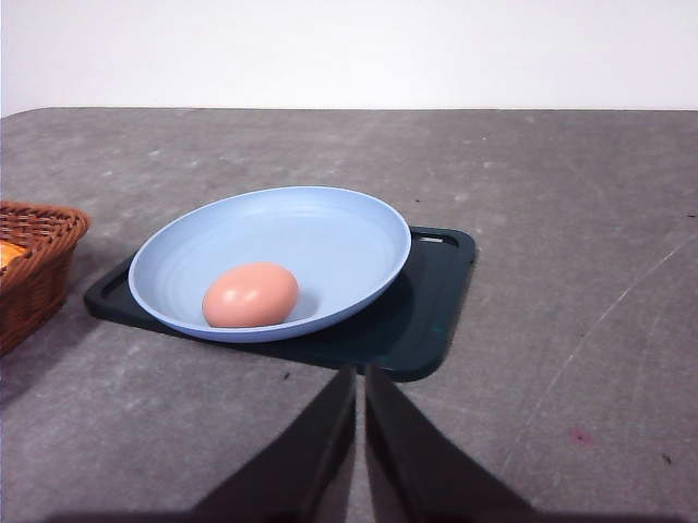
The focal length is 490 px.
Query: does the point at (221, 351) sit closer to the lens than the point at (248, 108) does
Answer yes or no.
Result: yes
Query: What's the depth of the egg seen at (251, 294) in this frame?
Result: 289 mm
Query: Find the distance between the point at (553, 268) and the camera.
Result: 358 mm
Query: Can you tell me whether the point at (610, 270) or the point at (252, 78) is closer to the camera?
Result: the point at (610, 270)
Query: How far is the point at (37, 506) from where the picture was taken?
Result: 231 mm
